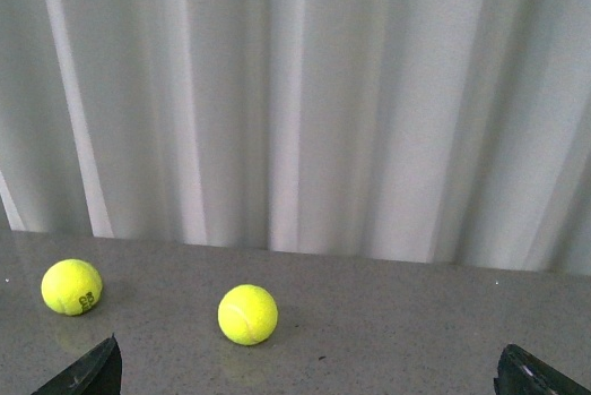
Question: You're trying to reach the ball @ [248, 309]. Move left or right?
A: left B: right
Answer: A

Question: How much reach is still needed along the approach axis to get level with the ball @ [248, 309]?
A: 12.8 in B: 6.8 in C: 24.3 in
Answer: A

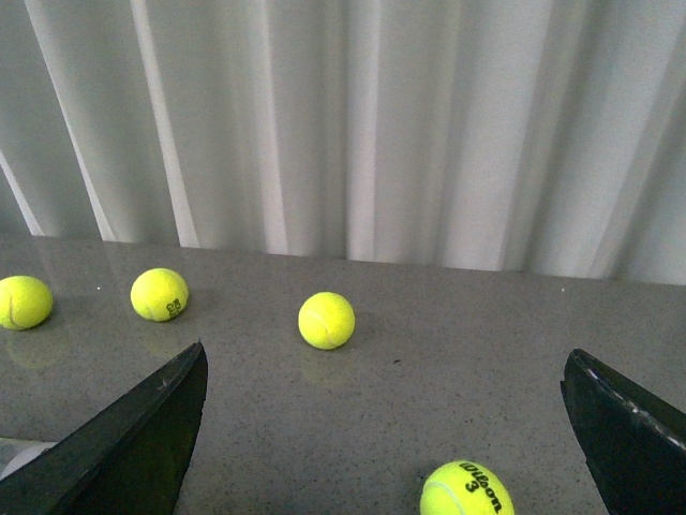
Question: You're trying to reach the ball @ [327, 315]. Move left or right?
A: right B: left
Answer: B

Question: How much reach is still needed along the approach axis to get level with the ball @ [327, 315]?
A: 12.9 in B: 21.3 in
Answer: A

